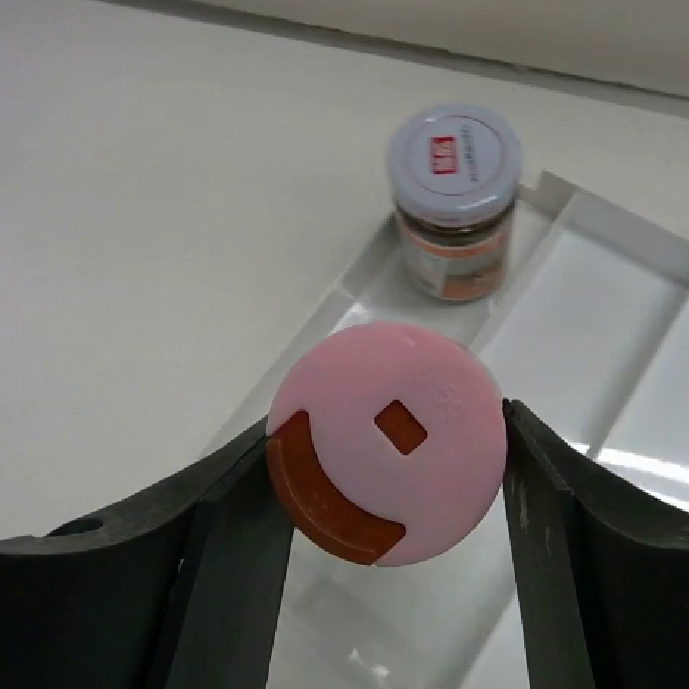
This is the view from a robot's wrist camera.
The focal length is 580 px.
The physical width of the pale-capped spice jar comes out to 53 mm.
At its longest, the pale-capped spice jar measures roughly 101 mm.
